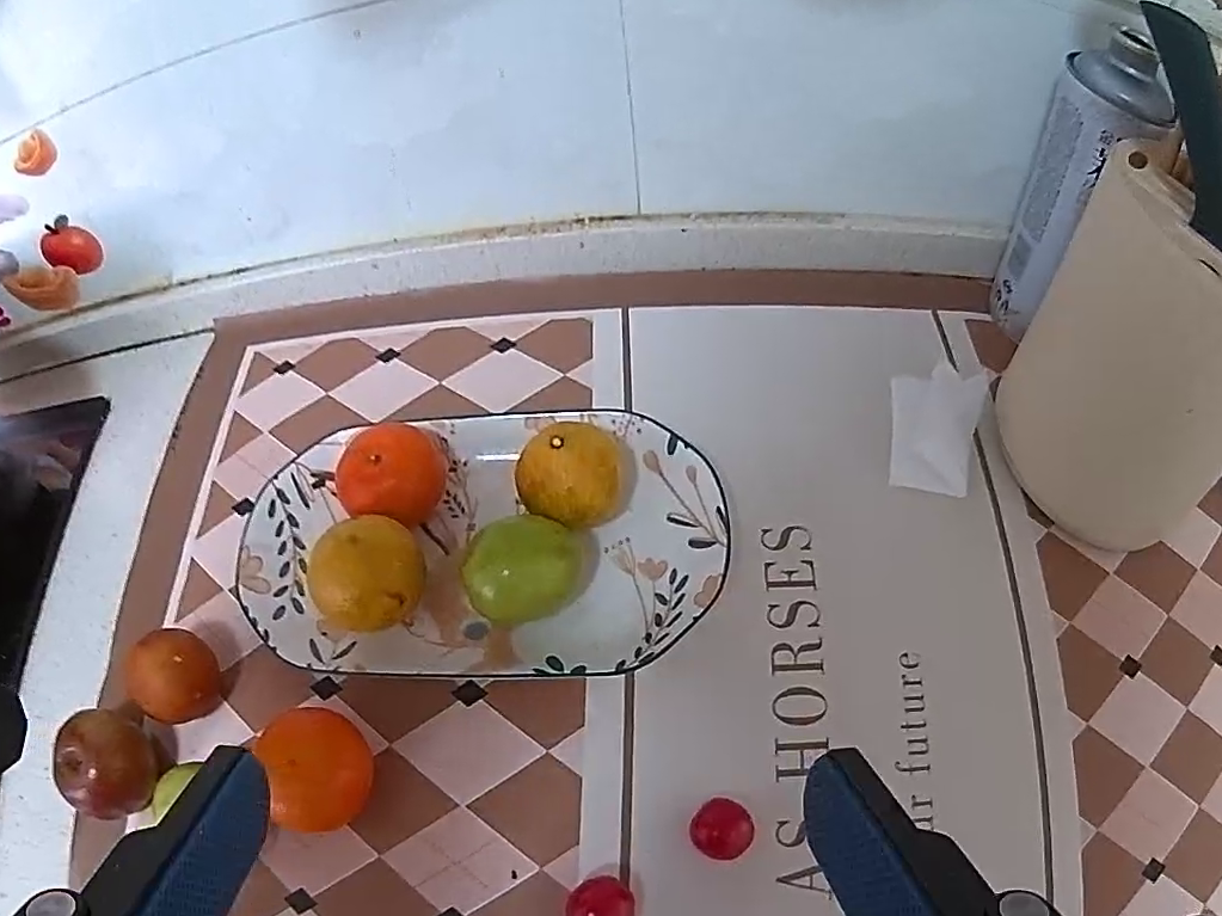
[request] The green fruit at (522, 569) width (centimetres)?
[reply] approx. 6 centimetres
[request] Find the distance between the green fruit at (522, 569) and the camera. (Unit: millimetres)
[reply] approx. 360 millimetres
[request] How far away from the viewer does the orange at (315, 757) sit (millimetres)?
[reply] approx. 339 millimetres
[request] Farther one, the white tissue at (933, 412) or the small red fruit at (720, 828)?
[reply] the white tissue
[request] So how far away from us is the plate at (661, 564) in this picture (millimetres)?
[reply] approx. 398 millimetres
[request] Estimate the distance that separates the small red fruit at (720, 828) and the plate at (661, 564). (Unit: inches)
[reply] approx. 6 inches
